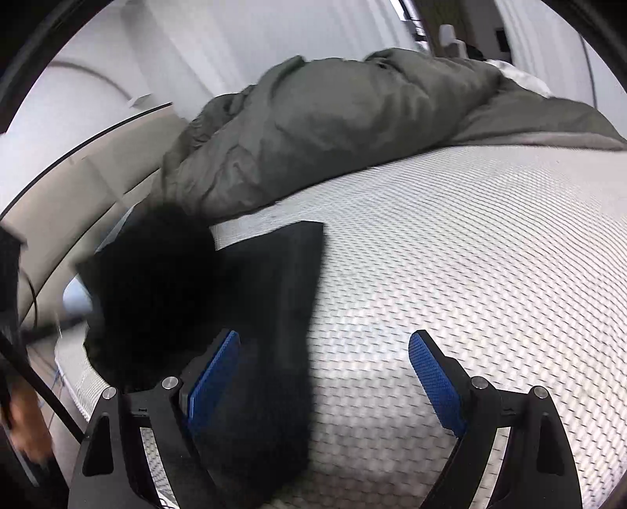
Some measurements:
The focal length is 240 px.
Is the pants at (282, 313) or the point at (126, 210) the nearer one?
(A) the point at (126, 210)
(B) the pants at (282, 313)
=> B
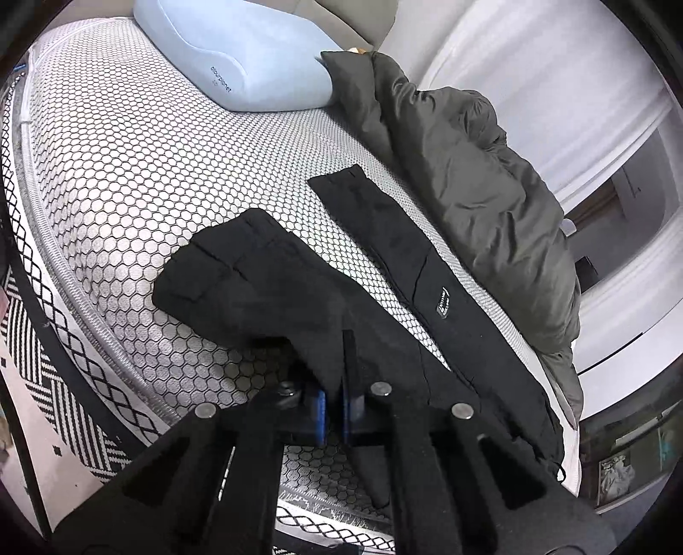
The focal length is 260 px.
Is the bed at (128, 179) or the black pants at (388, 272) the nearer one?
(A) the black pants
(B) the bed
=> B
